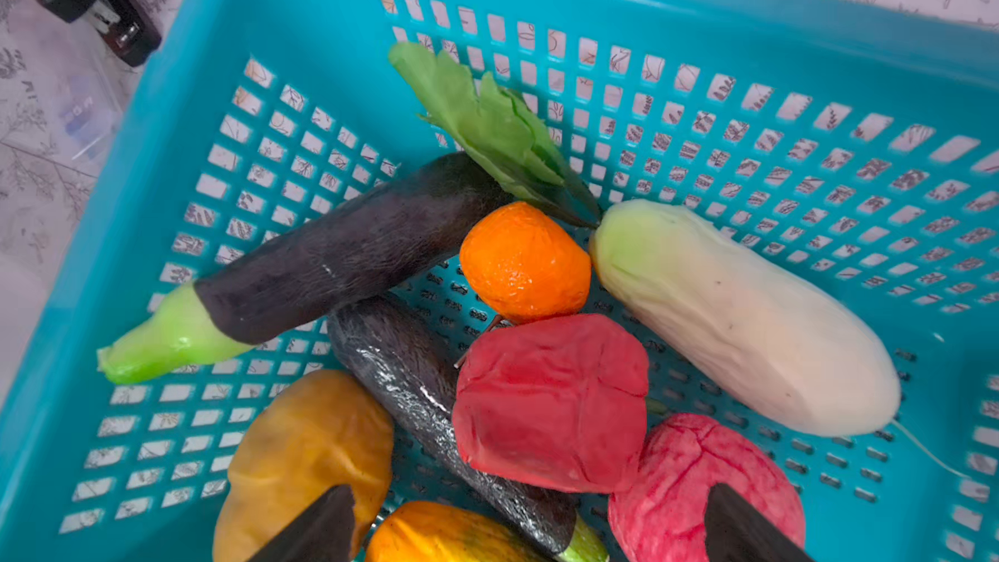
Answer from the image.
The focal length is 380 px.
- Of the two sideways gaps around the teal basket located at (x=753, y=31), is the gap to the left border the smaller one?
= no
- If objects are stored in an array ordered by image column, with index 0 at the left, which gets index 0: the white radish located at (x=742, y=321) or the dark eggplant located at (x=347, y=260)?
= the dark eggplant
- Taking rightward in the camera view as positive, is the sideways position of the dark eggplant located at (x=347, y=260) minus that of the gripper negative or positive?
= negative
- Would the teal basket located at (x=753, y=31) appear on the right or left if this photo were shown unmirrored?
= right
